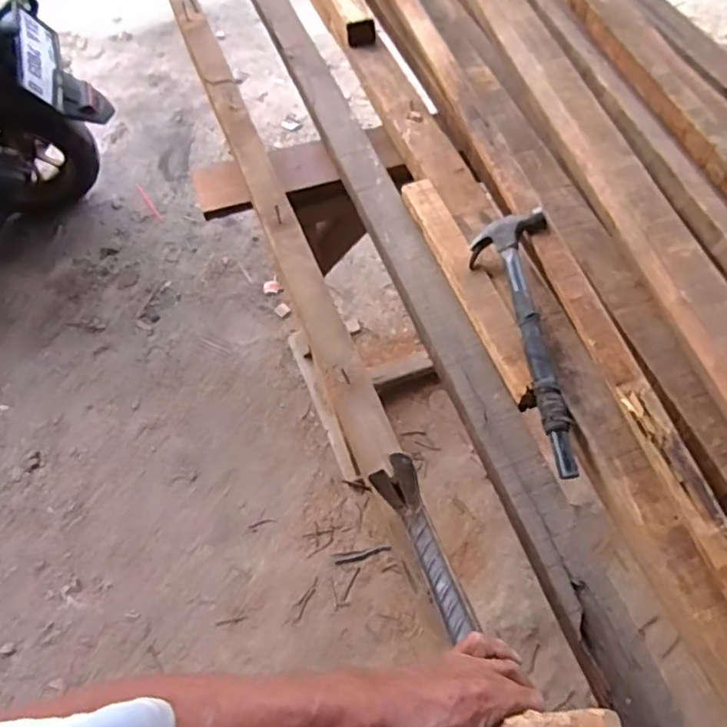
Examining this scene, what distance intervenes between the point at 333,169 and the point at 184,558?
0.982m

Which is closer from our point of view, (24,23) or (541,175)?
(541,175)

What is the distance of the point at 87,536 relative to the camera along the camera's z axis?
146.1 cm

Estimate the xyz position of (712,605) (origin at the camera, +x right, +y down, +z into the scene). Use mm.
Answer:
(340, 236, 580)

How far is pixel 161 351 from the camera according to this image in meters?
1.730

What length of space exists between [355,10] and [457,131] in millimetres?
301

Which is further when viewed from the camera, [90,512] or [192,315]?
[192,315]

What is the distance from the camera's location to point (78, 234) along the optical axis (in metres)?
1.959

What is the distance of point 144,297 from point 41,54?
68.4cm

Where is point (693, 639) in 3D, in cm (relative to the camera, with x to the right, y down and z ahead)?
(31.9, 26.6, 57.4)

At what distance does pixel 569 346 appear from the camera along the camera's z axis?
736 millimetres

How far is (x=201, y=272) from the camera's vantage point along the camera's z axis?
1868 millimetres

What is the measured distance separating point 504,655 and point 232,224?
1.740 m

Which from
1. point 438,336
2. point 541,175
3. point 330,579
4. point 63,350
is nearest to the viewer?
point 438,336

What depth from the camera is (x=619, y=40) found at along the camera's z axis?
944 mm

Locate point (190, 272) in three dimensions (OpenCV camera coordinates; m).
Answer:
(-0.544, -0.286, 1.867)

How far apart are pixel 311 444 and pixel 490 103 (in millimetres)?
949

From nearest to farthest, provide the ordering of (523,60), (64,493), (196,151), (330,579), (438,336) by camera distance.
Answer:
(438,336) → (523,60) → (330,579) → (64,493) → (196,151)

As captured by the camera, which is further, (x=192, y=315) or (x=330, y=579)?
(x=192, y=315)

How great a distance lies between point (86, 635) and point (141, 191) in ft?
4.652

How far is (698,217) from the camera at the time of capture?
738mm

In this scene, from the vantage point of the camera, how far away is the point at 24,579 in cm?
142.3

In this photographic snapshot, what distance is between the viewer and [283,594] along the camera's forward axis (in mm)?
1361
